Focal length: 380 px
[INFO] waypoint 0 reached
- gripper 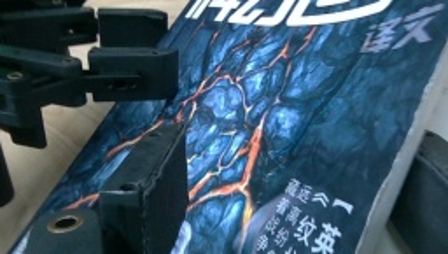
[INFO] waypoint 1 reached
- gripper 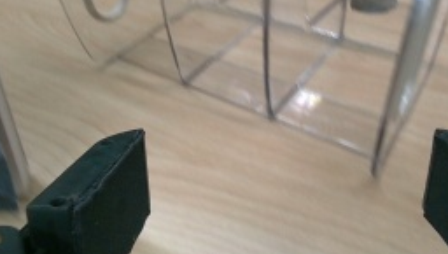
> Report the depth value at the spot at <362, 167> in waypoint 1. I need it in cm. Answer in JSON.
{"value_cm": 22.8}
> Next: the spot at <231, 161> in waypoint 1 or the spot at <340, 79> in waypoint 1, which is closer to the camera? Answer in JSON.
{"value": "spot at <231, 161> in waypoint 1"}
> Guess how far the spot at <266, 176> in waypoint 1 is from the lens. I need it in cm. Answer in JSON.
{"value_cm": 23.1}
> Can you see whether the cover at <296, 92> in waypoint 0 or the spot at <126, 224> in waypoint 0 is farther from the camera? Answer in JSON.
{"value": "cover at <296, 92> in waypoint 0"}
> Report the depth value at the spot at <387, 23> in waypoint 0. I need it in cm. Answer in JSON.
{"value_cm": 11.8}
